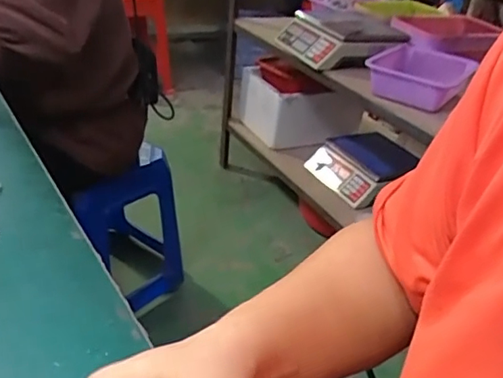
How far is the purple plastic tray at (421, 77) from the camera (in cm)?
125.7
